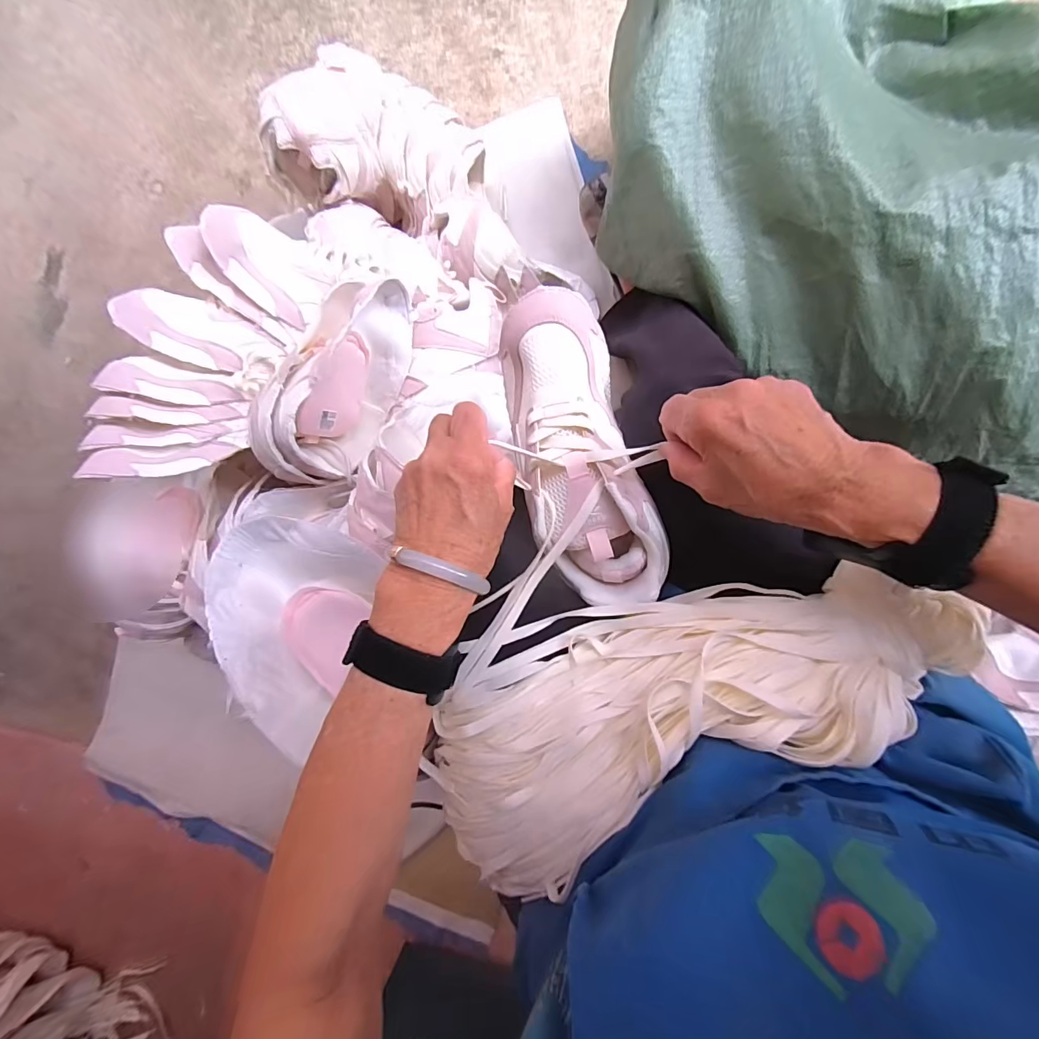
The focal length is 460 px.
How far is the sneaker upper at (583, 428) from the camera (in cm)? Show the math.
Opposite edges: (527, 291), (622, 601)
True span ~ 25.1 cm
Span in the image = sqrt((622 - 527)**2 + (601 - 291)**2) = 324 px
Depth = focal length * true span / span in the image = 460 * 25.1 / 324 = 35.6 cm
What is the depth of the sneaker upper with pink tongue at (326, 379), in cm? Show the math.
Opposite edges: (405, 288), (270, 473)
True span ~ 26.1 cm
Span in the image = sqrt((405 - 270)**2 + (473 - 288)**2) = 229 px
Depth = focal length * true span / span in the image = 460 * 26.1 / 229 = 52.4 cm
